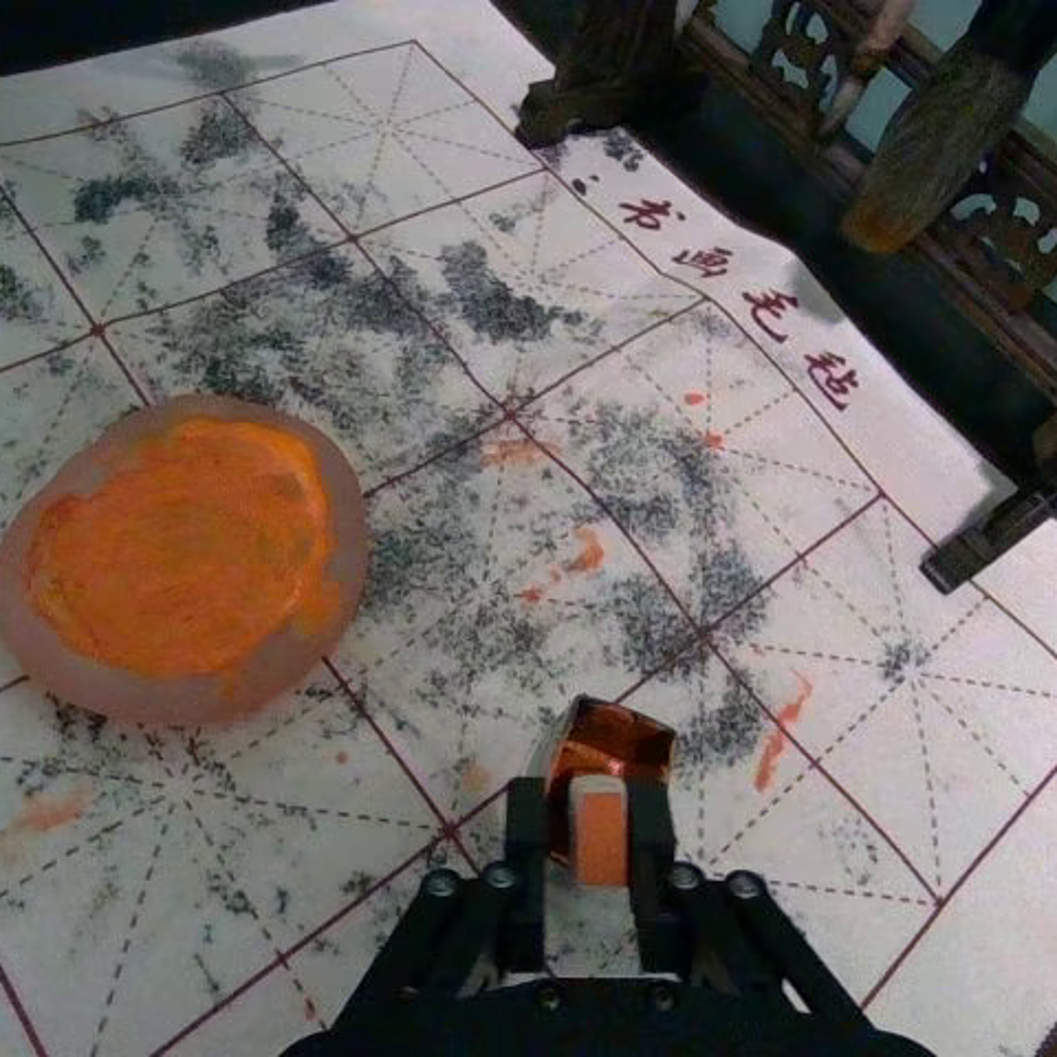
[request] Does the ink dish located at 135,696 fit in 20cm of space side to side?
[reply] yes
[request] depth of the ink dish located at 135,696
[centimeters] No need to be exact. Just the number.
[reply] 22
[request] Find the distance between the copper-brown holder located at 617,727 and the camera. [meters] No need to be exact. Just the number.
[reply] 0.21
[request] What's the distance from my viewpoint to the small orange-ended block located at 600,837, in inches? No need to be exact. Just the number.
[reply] 6
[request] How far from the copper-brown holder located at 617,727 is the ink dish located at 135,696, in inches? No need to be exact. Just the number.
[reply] 5
